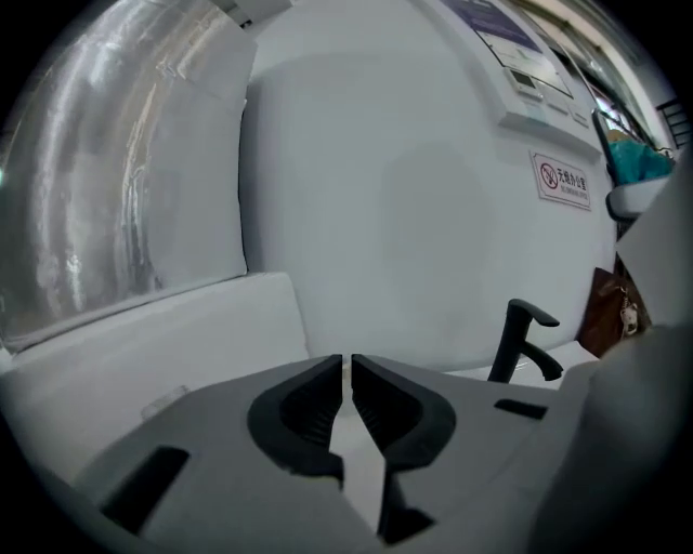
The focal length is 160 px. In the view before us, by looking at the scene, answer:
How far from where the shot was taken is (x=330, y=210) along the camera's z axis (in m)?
0.301

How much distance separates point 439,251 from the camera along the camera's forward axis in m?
0.275

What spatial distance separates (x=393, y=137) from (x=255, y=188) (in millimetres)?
320

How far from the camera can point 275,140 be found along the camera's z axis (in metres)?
0.300

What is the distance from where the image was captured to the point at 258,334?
8.57 inches

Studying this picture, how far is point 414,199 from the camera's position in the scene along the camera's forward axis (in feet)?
0.885

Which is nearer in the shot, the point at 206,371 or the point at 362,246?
the point at 206,371

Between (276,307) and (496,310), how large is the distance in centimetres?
43.0

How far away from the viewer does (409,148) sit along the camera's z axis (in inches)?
10.03

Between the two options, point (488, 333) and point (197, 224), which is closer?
point (197, 224)

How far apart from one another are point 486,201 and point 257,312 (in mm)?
448

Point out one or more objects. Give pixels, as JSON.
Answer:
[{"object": "black faucet", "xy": [519, 342]}]

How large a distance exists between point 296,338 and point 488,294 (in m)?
0.394

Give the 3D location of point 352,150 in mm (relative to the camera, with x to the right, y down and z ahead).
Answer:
(12, -246, 275)

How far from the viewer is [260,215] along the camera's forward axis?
1.094 feet

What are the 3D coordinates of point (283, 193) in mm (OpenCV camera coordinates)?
(-135, -177, 315)

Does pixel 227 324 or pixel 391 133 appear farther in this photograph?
pixel 391 133

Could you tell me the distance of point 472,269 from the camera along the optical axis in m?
0.267
